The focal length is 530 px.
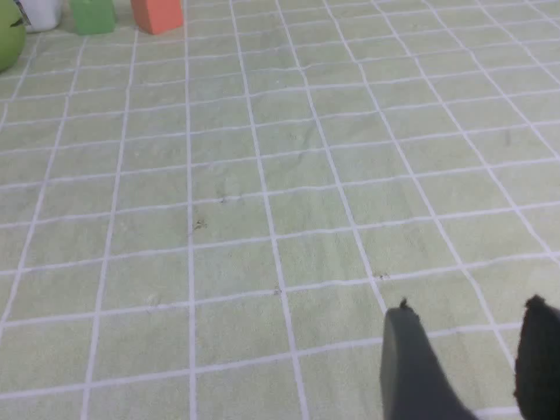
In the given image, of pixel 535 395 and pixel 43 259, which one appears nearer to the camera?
pixel 535 395

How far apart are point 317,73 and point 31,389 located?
1.054 feet

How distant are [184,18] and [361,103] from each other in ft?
0.80

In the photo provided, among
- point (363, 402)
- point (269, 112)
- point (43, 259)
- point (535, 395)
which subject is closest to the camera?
point (535, 395)

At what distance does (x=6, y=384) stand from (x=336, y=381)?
15.4 cm

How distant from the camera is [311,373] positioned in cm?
24.3

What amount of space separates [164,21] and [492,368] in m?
0.43

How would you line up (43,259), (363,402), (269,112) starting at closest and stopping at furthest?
(363,402) → (43,259) → (269,112)

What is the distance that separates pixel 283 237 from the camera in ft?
1.01

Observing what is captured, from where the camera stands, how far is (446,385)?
0.09 meters

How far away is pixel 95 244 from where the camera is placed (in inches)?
12.11

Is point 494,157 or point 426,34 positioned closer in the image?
point 494,157

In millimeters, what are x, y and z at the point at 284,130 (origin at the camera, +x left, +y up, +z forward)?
(-4, 58, 387)

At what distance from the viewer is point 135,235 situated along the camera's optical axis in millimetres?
311

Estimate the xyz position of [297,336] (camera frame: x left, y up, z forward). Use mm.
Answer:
(-9, -61, 257)

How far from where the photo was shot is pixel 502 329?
0.847 ft

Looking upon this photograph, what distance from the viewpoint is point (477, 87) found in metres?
0.42

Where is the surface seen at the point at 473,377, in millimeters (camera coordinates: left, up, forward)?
(-86, -75, 240)

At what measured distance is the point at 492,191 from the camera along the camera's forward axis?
0.33 m

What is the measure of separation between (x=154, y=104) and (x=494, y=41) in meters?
0.30

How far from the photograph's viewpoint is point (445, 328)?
0.850 feet

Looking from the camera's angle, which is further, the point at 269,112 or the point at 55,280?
the point at 269,112

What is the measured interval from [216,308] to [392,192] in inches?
5.28
